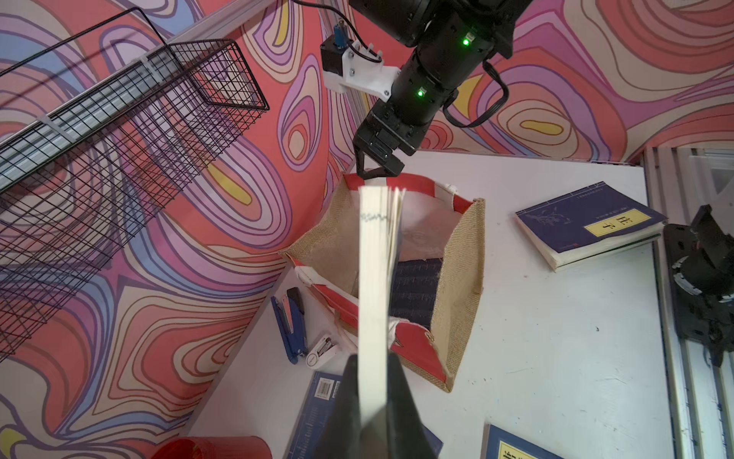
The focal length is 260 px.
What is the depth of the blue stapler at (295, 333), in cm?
57.1
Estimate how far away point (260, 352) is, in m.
0.557
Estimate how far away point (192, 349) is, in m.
0.524
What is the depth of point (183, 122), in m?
0.450
